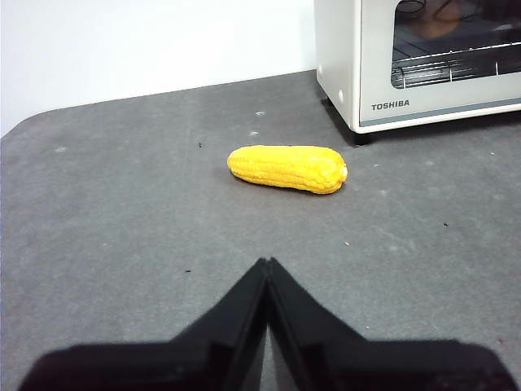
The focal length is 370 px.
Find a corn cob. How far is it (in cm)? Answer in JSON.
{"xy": [287, 168], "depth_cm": 35.9}
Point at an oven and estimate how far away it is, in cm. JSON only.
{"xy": [423, 61], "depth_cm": 37.6}
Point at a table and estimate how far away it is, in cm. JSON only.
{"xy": [121, 213], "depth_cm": 38.3}
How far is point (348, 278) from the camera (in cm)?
27.3
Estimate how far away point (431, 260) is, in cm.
27.7
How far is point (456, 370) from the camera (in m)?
0.051
